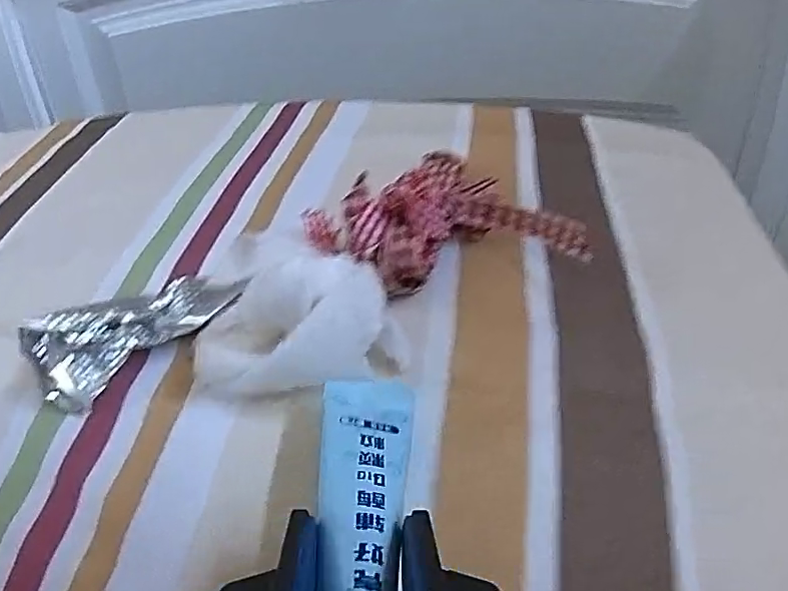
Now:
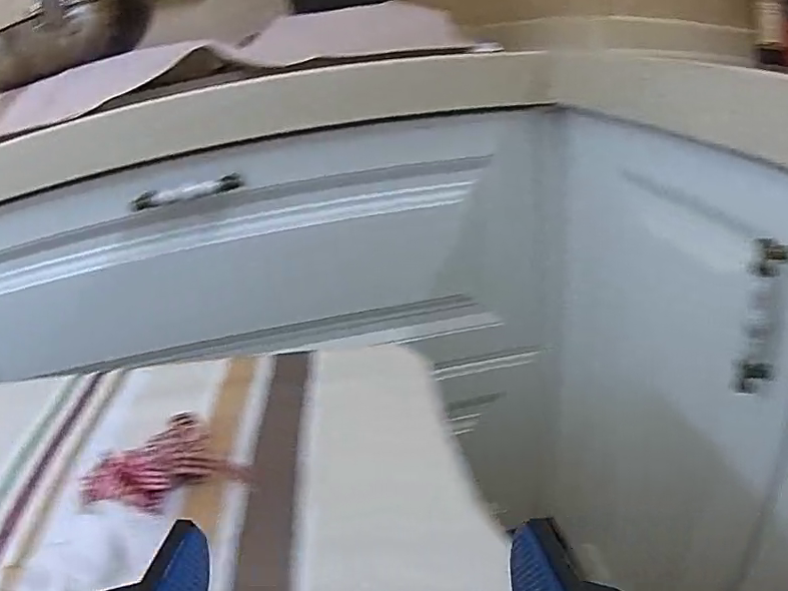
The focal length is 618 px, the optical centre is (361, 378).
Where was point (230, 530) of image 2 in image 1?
[543, 309]
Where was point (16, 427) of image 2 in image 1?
[184, 155]
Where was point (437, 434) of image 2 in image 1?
[763, 240]
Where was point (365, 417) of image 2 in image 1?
[674, 200]
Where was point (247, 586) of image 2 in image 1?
[589, 393]
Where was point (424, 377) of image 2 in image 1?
[723, 171]
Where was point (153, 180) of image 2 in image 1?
out of view
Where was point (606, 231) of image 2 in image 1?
out of view
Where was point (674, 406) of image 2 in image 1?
out of view
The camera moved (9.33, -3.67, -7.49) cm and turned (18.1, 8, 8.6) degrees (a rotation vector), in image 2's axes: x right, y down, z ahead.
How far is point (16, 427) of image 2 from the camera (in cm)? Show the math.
In image 1: (184, 155)
Lens distortion: too large to triangulate
Depth ~ 38.1 cm
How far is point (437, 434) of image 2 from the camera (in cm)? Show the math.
In image 1: (763, 240)
Lens distortion: too large to triangulate
Depth ~ 32.6 cm
